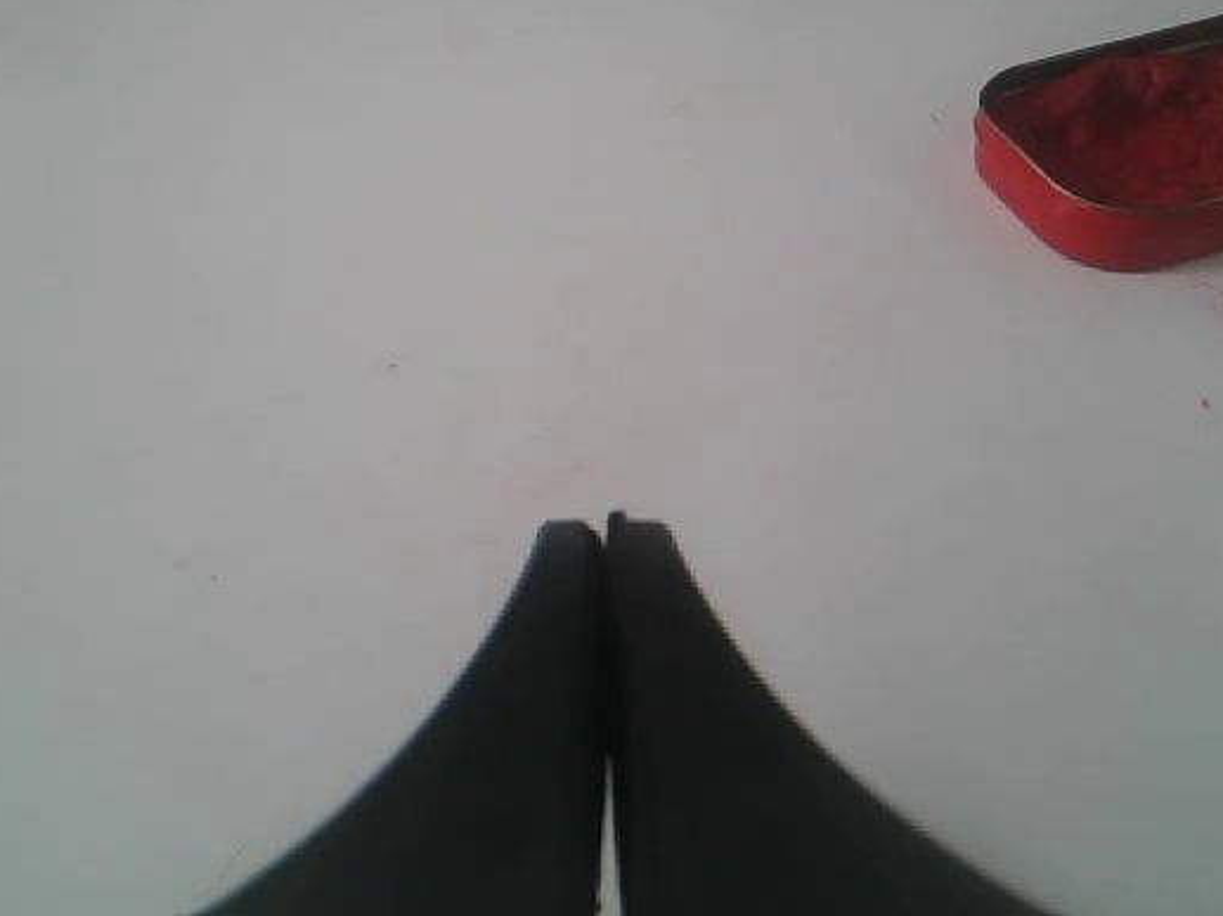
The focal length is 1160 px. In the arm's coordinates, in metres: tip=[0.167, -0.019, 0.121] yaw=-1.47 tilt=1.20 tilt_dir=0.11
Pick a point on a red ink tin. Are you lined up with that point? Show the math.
Red ink tin: pixel (1172, 136)
Going straight down, the gripper lands: below the image
Gap right in the image: about 0.202 m
Gap up in the image: about 0.277 m
Image right, in the arm's axes = (cos(yaw), sin(yaw)) = (cos(-1.47), sin(-1.47)) = (0.101, -0.995)
Image up, in the arm's axes = (-sin(yaw), cos(yaw)) = (0.995, 0.101)
Move = gap right * image right + gap up * image up = 0.202 * (0.101, -0.995) + 0.277 * (0.995, 0.101) = (0.296, -0.173) m
Goal = tip + move = (0.167, -0.019) + (0.296, -0.173) = (0.463, -0.192) m
Length of the move = sqrt(0.296^2 + (-0.173)^2) = 0.343 m
Lined up (within 0.02 m)? 0.343 >= 0.02, so no
